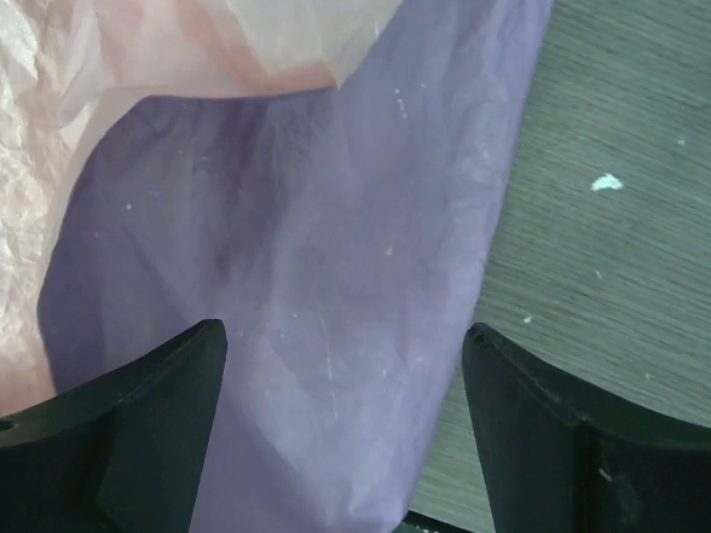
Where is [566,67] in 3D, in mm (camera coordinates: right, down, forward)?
(70, -66, 173)

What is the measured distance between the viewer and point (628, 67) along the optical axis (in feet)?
0.565

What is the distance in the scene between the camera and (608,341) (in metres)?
0.215

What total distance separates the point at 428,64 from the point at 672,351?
0.502 feet

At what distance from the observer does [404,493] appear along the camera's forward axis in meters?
0.221

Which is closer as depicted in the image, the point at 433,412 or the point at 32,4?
the point at 32,4

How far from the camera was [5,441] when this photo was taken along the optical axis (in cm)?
6.3

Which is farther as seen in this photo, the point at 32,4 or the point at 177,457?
the point at 32,4

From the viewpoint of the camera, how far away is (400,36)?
0.171 meters

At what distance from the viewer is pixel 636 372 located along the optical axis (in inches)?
8.63

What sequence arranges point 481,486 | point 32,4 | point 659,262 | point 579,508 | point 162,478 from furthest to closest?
point 481,486
point 659,262
point 32,4
point 162,478
point 579,508

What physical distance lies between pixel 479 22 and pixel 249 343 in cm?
14.0

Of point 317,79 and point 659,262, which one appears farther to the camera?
point 659,262

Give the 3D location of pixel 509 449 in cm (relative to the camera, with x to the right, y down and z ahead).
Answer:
(3.1, 3.7, 10.6)

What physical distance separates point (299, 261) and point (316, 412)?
0.207ft

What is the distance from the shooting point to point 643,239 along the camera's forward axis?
197mm

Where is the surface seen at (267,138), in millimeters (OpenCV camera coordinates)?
(-31, -46, 186)

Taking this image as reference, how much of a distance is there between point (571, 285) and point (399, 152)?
87 millimetres

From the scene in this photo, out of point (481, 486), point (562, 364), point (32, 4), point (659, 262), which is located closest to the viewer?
point (32, 4)

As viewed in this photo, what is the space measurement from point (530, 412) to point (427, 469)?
0.182 m

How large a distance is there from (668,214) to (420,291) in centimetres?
9.5

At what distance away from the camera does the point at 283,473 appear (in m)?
0.217

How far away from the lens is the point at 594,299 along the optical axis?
0.209 meters
